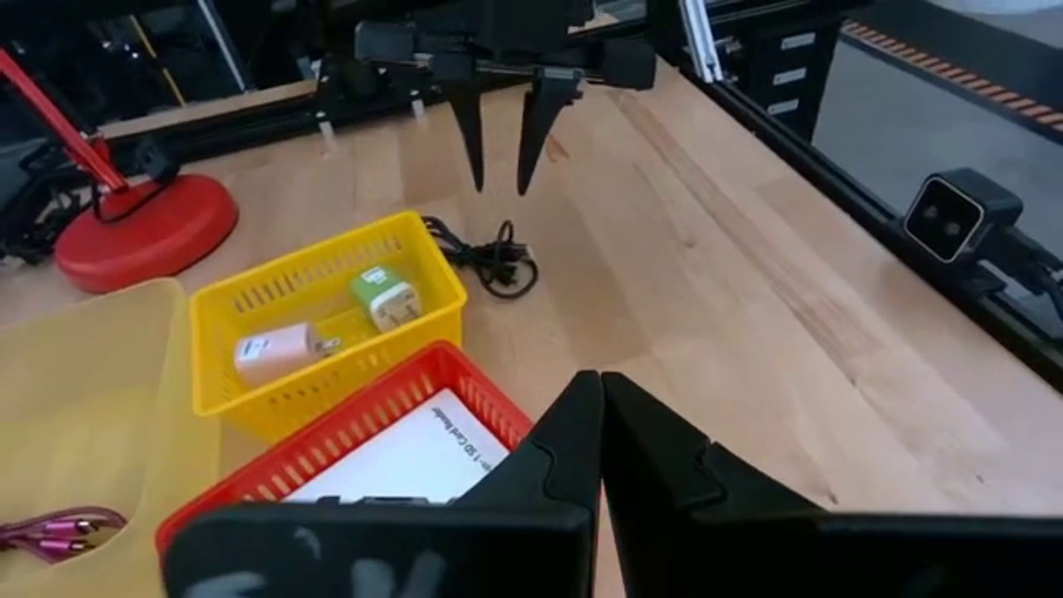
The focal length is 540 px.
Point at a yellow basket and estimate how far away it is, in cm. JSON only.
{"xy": [286, 293], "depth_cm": 35.9}
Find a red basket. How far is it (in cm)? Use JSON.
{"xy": [437, 371], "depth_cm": 28.7}
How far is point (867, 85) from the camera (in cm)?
232.5
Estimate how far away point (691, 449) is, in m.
0.071
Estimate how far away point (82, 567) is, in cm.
22.5
